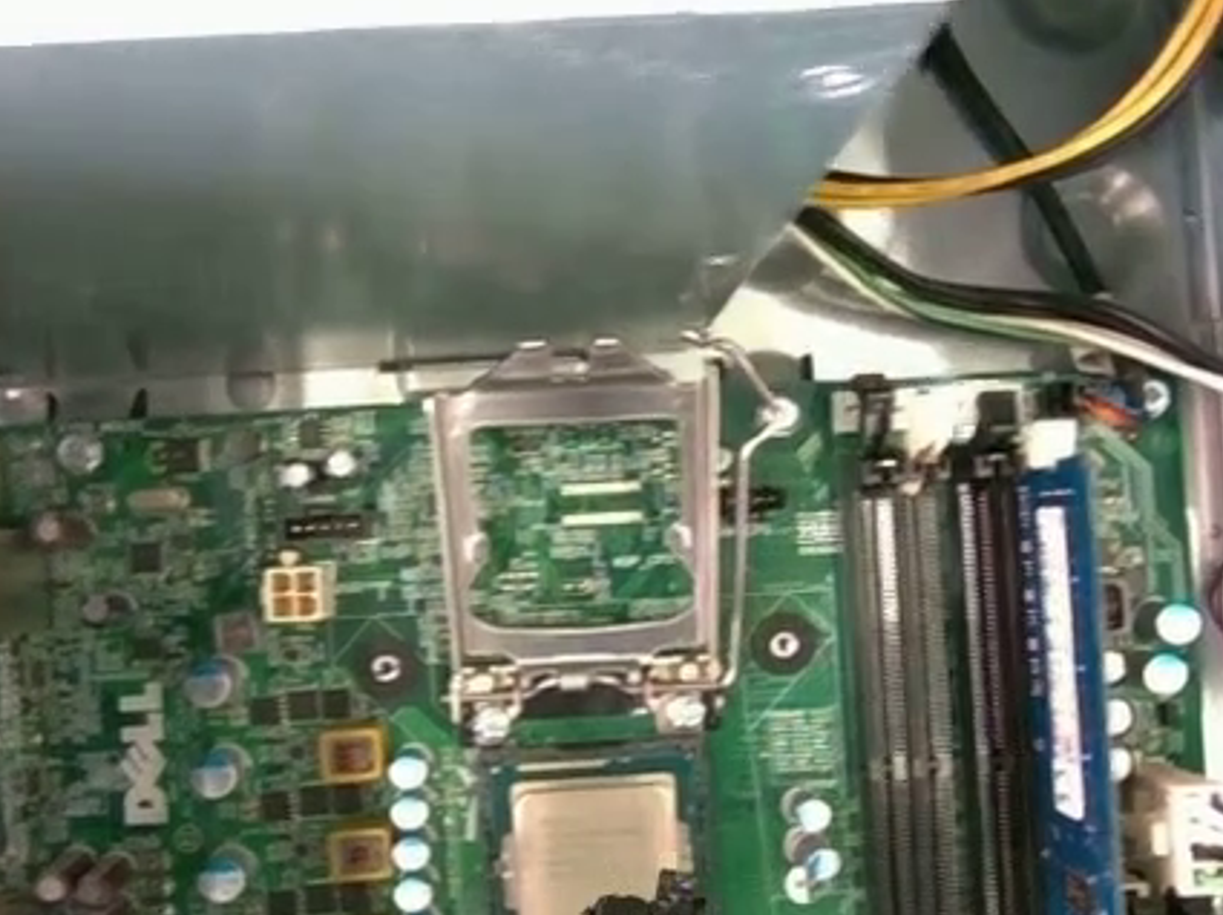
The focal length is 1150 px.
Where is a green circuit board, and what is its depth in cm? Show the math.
Location: (211, 715)
Opposite edges: (21, 799), (848, 742)
Apparent size = √((848 - 21)² + (799 - 742)²) = 829 px
Physical size ≈ 15.7 cm
Depth = focal length · physical size / apparent size = 1150 · 15.7 / 829 = 21.8 cm
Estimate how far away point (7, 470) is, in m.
0.215
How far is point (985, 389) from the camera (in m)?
0.204
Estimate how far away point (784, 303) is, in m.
0.229
